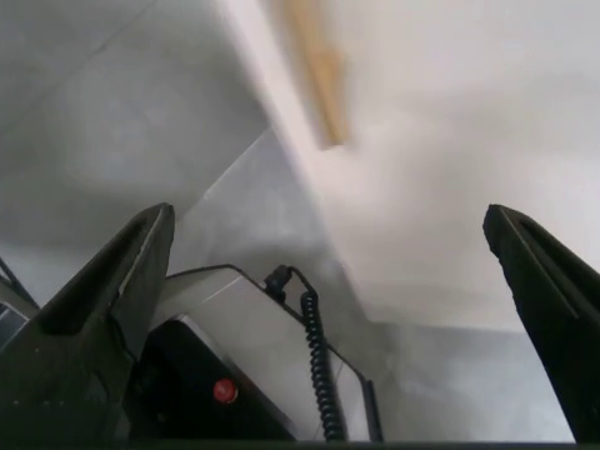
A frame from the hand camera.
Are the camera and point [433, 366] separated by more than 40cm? Yes
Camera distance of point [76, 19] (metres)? 0.622
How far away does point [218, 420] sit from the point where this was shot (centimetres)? 49.9
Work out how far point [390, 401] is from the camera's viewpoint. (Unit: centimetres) 67.6
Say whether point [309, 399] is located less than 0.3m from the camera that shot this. No
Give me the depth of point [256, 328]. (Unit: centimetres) 53.7
